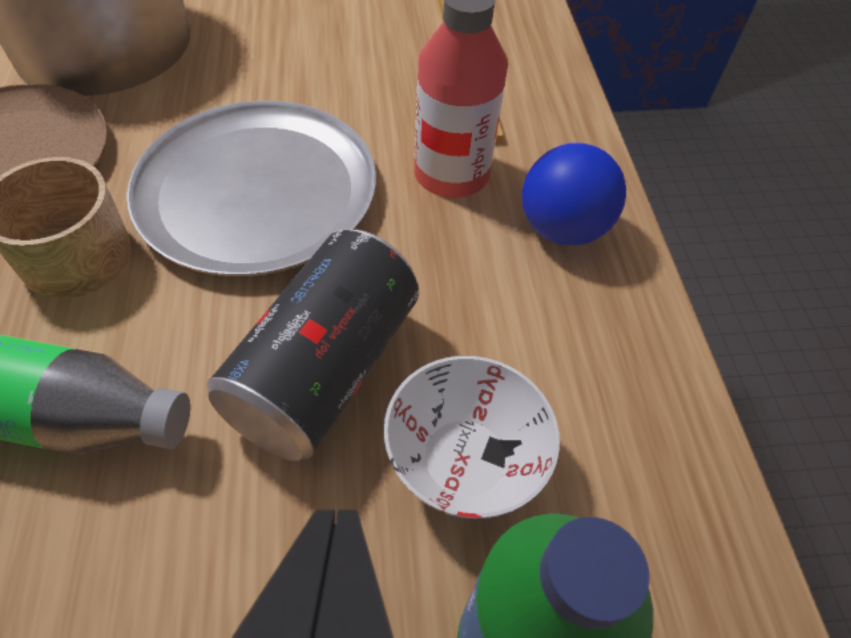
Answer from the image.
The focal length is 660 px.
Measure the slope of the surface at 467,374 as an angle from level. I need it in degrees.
65°.

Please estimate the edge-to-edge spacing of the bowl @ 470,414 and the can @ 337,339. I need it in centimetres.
2 cm.

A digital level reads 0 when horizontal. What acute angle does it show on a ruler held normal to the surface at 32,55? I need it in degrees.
2°.

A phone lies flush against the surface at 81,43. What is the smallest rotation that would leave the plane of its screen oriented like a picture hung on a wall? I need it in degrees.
1°.

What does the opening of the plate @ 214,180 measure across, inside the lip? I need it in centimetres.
17 cm.

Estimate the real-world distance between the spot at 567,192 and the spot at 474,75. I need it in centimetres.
9 cm.

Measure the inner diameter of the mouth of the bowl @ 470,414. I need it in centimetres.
8 cm.

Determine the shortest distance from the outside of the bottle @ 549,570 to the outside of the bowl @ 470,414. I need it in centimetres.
2 cm.

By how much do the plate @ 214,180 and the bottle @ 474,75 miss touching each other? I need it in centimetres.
3 cm.

